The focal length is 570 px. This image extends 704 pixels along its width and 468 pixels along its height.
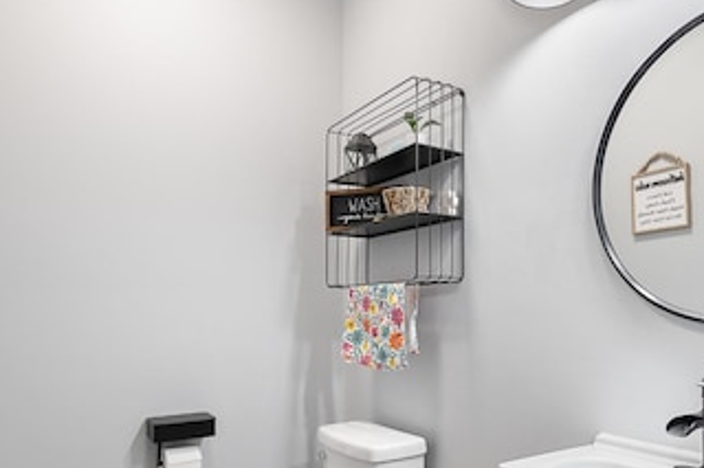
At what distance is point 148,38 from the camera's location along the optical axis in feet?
7.26

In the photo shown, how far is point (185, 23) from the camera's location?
228cm

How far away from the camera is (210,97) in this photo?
7.49ft

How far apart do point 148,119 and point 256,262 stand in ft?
2.04

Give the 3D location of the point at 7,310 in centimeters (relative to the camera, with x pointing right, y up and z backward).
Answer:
(-105, -25, -190)

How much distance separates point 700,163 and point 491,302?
711 mm

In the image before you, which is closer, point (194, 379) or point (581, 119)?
point (581, 119)

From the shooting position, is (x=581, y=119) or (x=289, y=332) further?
(x=289, y=332)

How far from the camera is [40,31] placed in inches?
81.0

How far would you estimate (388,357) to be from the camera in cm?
188

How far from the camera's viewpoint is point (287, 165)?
2406 mm

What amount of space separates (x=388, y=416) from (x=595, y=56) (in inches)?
55.7

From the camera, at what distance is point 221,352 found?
85.9 inches

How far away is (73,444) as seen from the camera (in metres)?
1.93

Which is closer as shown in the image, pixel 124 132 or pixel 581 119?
pixel 581 119

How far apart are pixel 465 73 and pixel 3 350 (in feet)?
5.54

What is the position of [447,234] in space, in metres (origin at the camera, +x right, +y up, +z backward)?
(0.33, -0.01, -1.89)

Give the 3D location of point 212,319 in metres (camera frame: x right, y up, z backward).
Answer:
(-0.50, -0.33, -2.18)

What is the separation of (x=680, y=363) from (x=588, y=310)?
0.27m

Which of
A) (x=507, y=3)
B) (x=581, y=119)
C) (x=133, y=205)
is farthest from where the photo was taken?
(x=133, y=205)

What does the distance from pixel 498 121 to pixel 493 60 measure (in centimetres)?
19

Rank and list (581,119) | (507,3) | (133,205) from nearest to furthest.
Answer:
(581,119) < (507,3) < (133,205)

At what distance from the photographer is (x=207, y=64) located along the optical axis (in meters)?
2.30
